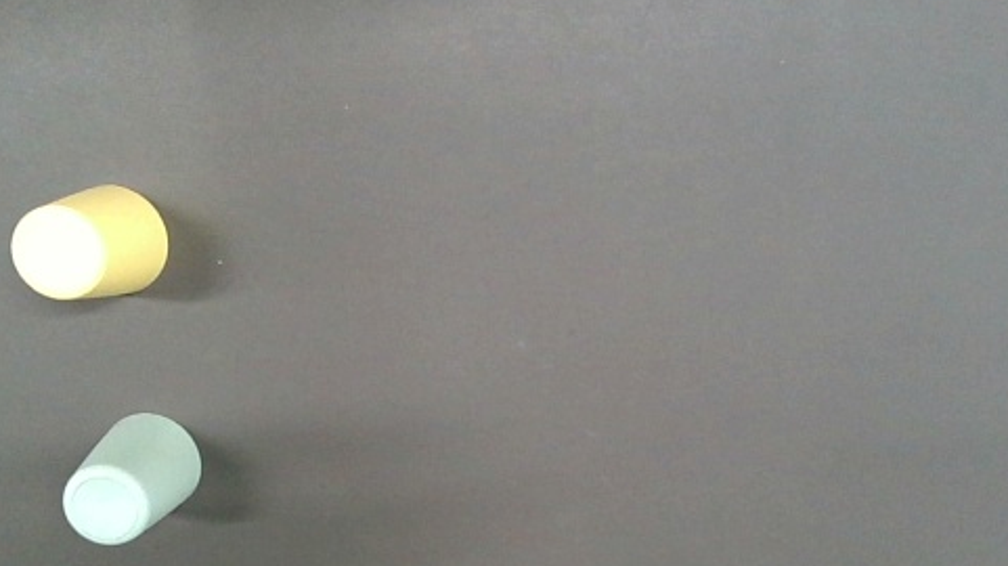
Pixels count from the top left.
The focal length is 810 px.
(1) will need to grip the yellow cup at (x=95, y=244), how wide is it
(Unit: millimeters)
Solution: 65mm
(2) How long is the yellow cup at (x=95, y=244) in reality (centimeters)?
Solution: 10.1cm
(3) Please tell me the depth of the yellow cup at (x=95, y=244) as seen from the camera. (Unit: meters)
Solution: 0.488m
